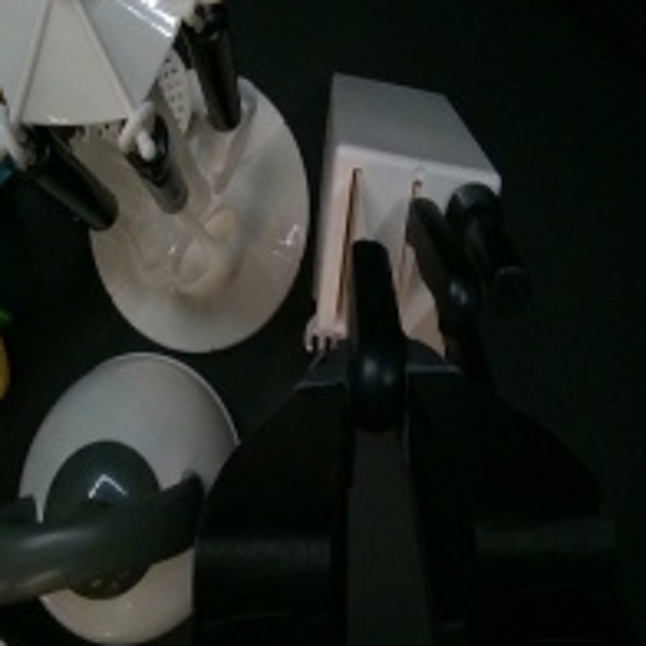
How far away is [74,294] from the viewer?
31.4 centimetres

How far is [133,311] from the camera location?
302 mm

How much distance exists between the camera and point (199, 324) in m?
0.301

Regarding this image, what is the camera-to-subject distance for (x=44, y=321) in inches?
12.32

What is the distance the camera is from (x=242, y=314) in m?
0.302

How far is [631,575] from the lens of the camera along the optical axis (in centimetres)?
31.7

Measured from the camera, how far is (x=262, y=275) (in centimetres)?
30.3

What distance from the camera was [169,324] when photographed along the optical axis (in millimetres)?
301

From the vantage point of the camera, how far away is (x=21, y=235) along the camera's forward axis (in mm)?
317
